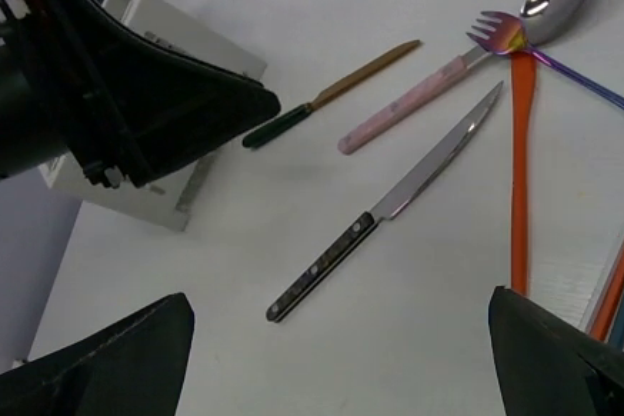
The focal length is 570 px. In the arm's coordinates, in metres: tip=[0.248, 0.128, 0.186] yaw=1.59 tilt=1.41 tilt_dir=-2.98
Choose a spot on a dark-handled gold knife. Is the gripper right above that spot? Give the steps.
Dark-handled gold knife: pixel (387, 210)
Going straight down, the gripper lands at: (590, 393)
Error right in the picture ≈ -0.105 m
Error up in the picture ≈ 0.133 m
Picture right, in the arm's axes = (cos(yaw), sin(yaw)) = (cos(1.59), sin(1.59)) = (-0.019, 1.000)
Picture up, in the arm's axes = (-sin(yaw), cos(yaw)) = (-1.000, -0.019)
Move = error right * picture right + error up * picture up = -0.105 * (-0.019, 1.000) + 0.133 * (-1.000, -0.019) = (-0.131, -0.108) m
Goal = tip + move = (0.248, 0.128) + (-0.131, -0.108) = (0.117, 0.020) m
Length of the move = sqrt((-0.131)^2 + (-0.108)^2) = 0.170 m
Lined up (within 0.02 m)? 0.170 >= 0.02, so no
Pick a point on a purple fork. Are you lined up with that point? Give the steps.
Purple fork: pixel (501, 36)
Going straight down, the gripper lands at: (590, 393)
Error right in the picture ≈ -0.001 m
Error up in the picture ≈ 0.205 m
Picture right, in the arm's axes = (cos(yaw), sin(yaw)) = (cos(1.59), sin(1.59)) = (-0.019, 1.000)
Picture up, in the arm's axes = (-sin(yaw), cos(yaw)) = (-1.000, -0.019)
Move = error right * picture right + error up * picture up = -0.001 * (-0.019, 1.000) + 0.205 * (-1.000, -0.019) = (-0.205, -0.005) m
Goal = tip + move = (0.248, 0.128) + (-0.205, -0.005) = (0.043, 0.123) m
Length of the move = sqrt((-0.205)^2 + (-0.005)^2) = 0.205 m
Lined up (within 0.02 m)? 0.205 >= 0.02, so no
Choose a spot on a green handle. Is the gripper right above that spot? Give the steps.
Green handle: pixel (304, 112)
Going straight down, the gripper lands at: (590, 393)
Error right in the picture ≈ -0.184 m
Error up in the picture ≈ 0.256 m
Picture right, in the arm's axes = (cos(yaw), sin(yaw)) = (cos(1.59), sin(1.59)) = (-0.019, 1.000)
Picture up, in the arm's axes = (-sin(yaw), cos(yaw)) = (-1.000, -0.019)
Move = error right * picture right + error up * picture up = -0.184 * (-0.019, 1.000) + 0.256 * (-1.000, -0.019) = (-0.253, -0.189) m
Goal = tip + move = (0.248, 0.128) + (-0.253, -0.189) = (-0.005, -0.061) m
Length of the move = sqrt((-0.253)^2 + (-0.189)^2) = 0.316 m
Lined up (within 0.02 m)? 0.316 >= 0.02, so no
